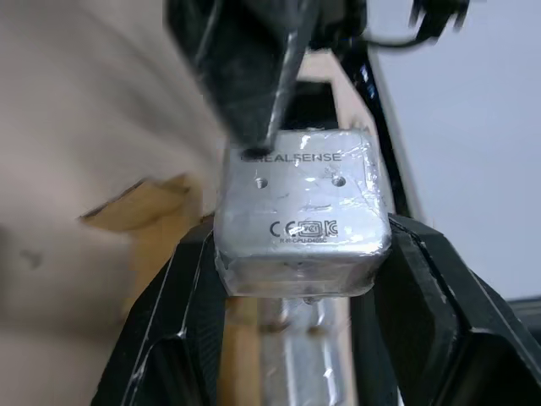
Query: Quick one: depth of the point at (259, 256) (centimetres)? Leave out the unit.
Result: 7.5
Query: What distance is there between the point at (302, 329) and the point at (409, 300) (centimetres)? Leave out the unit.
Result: 12.7
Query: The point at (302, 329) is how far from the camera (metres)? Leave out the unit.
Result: 0.184
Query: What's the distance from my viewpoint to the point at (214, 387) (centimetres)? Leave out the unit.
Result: 7.1
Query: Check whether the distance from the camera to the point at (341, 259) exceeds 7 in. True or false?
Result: false
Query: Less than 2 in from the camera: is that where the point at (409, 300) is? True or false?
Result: false
